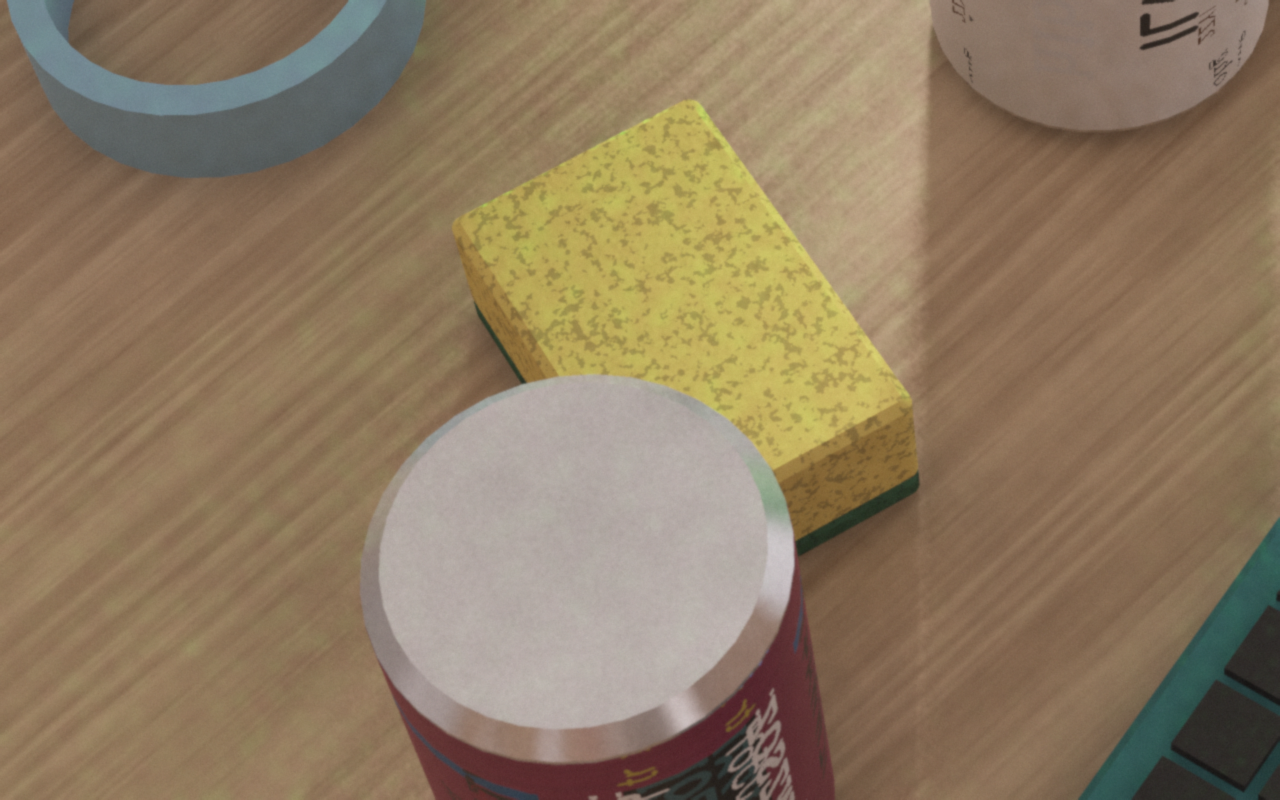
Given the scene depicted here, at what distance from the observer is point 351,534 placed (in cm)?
69.4

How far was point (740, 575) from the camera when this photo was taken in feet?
1.817

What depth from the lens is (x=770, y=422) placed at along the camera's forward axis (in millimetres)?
655

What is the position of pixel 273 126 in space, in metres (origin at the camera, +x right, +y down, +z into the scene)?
(-0.081, -0.060, 0.734)

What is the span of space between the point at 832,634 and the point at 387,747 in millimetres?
92

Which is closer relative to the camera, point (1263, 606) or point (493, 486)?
point (493, 486)

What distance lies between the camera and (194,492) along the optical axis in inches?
27.72

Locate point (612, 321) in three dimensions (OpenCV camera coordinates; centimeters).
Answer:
(-0.6, -1.6, 67.2)

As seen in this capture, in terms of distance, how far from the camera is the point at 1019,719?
0.655 m

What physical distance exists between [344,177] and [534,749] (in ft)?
0.751

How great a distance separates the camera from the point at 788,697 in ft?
1.879

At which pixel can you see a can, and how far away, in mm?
(595, 603), 554 mm

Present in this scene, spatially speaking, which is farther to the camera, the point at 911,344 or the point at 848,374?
the point at 911,344

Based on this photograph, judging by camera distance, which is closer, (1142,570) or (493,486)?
(493,486)

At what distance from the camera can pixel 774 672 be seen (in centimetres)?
56.0

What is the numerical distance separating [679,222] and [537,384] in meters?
0.110

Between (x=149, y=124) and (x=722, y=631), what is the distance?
239 millimetres

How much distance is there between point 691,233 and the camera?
68.0cm
